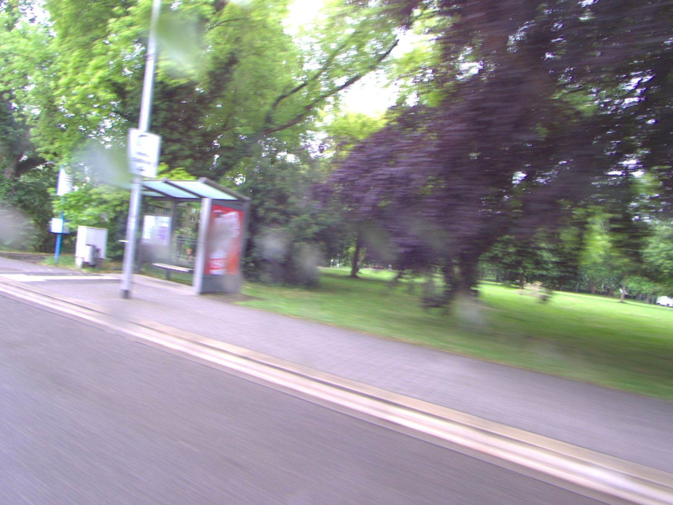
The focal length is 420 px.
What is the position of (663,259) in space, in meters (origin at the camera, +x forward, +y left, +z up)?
(42.20, -32.44, -0.66)

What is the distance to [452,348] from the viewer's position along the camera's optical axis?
24.2 ft

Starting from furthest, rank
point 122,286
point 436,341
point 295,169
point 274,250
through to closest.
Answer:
point 295,169, point 274,250, point 122,286, point 436,341

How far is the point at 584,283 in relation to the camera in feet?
28.4

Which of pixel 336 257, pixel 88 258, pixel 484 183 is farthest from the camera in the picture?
pixel 336 257

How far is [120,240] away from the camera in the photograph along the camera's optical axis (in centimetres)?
1472

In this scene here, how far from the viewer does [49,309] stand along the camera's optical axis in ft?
24.8

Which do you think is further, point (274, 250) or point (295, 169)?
point (295, 169)

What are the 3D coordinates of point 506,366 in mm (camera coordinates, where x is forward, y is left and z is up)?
(6541, -2655, -1725)

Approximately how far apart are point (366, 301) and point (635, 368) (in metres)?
8.22

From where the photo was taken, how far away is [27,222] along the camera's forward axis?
1884 centimetres

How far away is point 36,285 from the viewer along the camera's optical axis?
911 centimetres

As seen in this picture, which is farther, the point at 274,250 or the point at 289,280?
the point at 289,280

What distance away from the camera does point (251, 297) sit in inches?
441

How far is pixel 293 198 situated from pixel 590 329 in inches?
444

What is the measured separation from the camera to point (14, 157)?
18836 mm

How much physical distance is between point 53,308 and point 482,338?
8.71 meters

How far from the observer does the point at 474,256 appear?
9274 mm

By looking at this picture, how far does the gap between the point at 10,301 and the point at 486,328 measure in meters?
11.3

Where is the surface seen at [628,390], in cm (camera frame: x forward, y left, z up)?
(601, -417, -190)

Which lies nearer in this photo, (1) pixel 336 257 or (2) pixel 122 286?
(2) pixel 122 286

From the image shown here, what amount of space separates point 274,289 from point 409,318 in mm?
5460

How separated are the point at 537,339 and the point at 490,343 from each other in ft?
7.74
